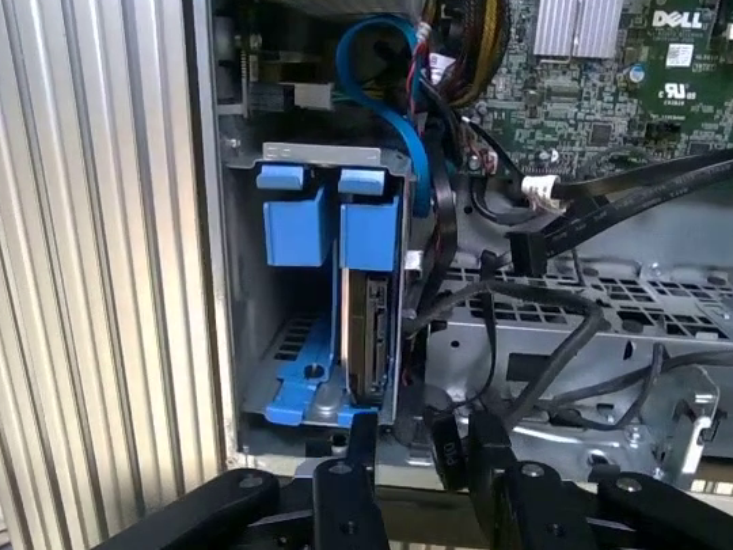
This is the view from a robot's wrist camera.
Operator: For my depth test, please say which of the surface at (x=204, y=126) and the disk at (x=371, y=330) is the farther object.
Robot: disk at (x=371, y=330)
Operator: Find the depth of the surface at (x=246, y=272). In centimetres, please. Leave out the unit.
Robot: 24.2
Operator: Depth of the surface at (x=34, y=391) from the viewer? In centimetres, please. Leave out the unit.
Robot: 45.7
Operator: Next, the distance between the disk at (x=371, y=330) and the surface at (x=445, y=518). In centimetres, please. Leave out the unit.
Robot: 8.9
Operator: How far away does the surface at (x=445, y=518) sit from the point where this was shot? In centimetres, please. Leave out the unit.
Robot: 23.3
